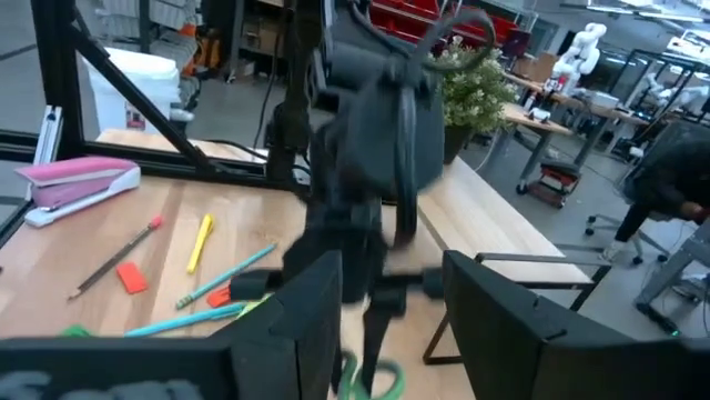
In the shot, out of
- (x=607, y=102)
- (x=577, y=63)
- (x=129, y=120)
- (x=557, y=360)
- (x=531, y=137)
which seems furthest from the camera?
(x=531, y=137)

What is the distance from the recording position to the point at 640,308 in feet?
7.45

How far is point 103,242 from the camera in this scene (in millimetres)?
487

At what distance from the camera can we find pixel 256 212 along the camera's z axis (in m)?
0.65

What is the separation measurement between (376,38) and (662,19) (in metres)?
5.69

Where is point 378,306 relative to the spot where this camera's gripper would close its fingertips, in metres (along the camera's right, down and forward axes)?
(0.006, 0.057, 0.152)

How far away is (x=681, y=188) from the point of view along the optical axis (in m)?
2.51

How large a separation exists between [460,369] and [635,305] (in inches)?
98.71

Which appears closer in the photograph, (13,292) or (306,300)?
(306,300)

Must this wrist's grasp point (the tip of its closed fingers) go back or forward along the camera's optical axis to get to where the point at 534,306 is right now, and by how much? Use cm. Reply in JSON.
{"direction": "back", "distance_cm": 4.0}

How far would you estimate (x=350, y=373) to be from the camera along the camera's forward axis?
286 mm

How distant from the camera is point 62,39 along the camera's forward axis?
51.1 centimetres

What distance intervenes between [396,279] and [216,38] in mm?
3939

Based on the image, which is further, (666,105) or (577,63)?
(666,105)

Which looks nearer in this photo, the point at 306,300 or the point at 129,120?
the point at 306,300

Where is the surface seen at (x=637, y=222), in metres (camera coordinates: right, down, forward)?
(2.155, 0.160, 2.727)

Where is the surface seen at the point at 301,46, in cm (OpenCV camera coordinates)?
(-7.5, -21.2, 48.9)

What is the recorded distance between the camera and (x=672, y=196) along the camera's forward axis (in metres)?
2.48

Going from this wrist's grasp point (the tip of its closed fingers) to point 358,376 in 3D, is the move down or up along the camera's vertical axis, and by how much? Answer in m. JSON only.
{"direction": "down", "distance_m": 0.117}

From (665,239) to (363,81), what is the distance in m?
3.79

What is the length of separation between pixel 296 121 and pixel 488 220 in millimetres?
364

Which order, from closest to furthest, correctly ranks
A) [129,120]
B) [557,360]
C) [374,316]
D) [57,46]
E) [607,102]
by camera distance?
[557,360], [374,316], [57,46], [129,120], [607,102]

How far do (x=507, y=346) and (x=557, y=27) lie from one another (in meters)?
5.75

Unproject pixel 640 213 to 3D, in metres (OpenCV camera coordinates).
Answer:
(2.160, 0.091, 2.701)

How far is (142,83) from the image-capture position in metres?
1.87

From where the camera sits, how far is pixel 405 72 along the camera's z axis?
204 millimetres

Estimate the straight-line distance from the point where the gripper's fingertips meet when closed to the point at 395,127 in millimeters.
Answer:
112
